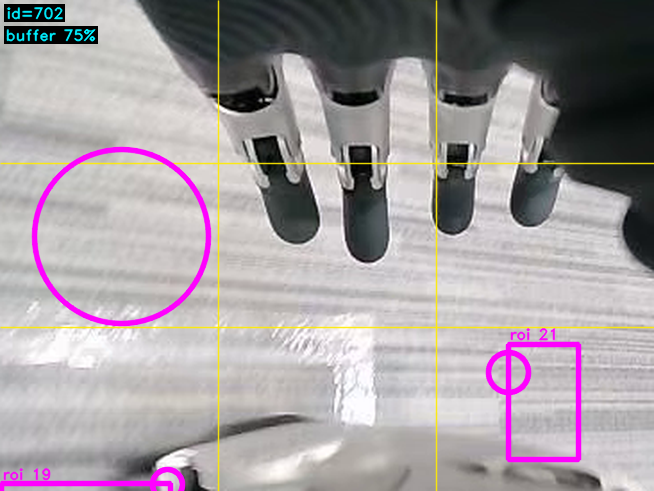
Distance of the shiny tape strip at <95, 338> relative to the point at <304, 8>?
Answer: Around 52 cm.
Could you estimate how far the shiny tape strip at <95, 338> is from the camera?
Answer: Around 53 cm.
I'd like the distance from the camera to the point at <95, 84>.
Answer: Around 60 cm.
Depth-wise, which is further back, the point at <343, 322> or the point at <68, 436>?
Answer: The point at <343, 322>.
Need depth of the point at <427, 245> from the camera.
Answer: Around 65 cm.
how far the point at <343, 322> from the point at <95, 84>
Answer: Around 34 cm.
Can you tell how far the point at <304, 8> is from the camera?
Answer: Around 8 cm.
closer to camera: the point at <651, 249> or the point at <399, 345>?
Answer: The point at <651, 249>.
